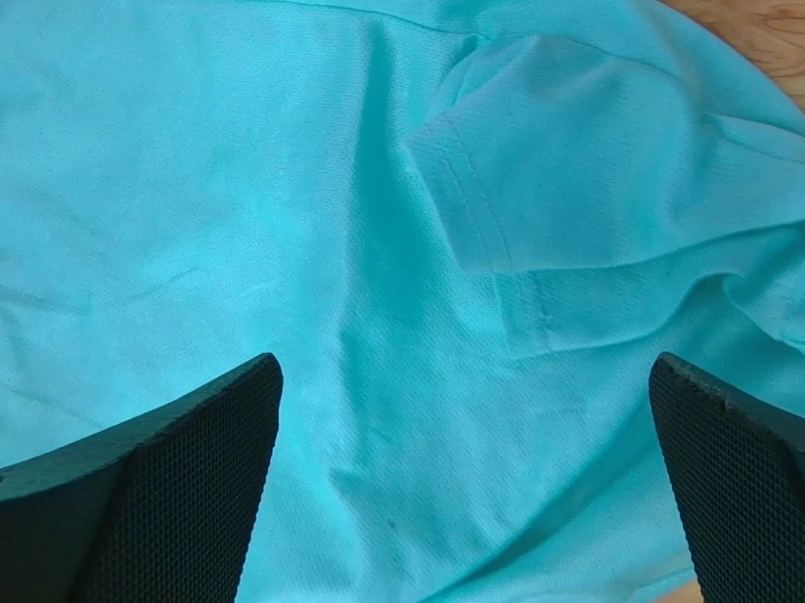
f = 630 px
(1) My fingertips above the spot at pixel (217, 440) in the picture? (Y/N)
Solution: Y
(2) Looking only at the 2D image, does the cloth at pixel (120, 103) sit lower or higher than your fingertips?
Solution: higher
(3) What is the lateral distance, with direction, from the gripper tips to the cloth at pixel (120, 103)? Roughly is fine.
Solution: left: 15 cm
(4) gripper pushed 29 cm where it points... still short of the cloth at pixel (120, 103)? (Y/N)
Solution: N
